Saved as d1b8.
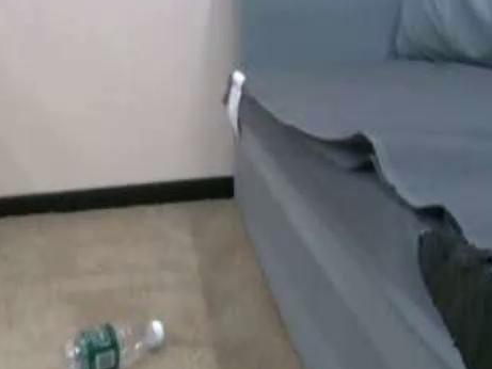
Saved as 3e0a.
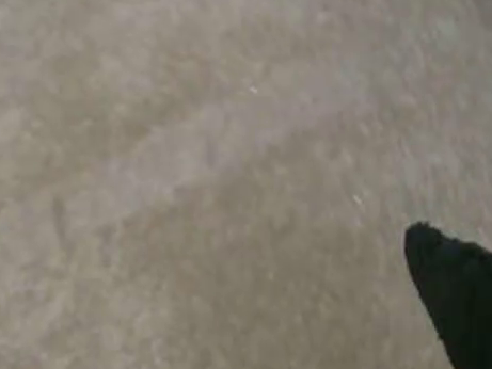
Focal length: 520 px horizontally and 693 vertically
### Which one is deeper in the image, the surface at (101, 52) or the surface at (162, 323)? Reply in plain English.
Of the surface at (162, 323) and the surface at (101, 52), the one sitting further away is the surface at (101, 52).

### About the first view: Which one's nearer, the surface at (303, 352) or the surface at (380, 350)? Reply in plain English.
Between the surface at (303, 352) and the surface at (380, 350), the one more in the foreground is the surface at (380, 350).

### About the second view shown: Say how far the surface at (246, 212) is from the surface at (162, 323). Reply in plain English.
The vector from the surface at (246, 212) to the surface at (162, 323) has a length of 8.5cm.

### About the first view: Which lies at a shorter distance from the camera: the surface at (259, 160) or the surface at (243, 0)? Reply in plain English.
The surface at (259, 160) and the surface at (243, 0) differ in depth, and the closer of them is the surface at (259, 160).

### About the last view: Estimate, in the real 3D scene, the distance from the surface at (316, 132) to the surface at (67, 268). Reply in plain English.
A straight line from the surface at (316, 132) to the surface at (67, 268) would be 20.0cm long.

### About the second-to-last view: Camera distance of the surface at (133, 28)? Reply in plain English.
The camera is separated from the surface at (133, 28) by 138.8cm.

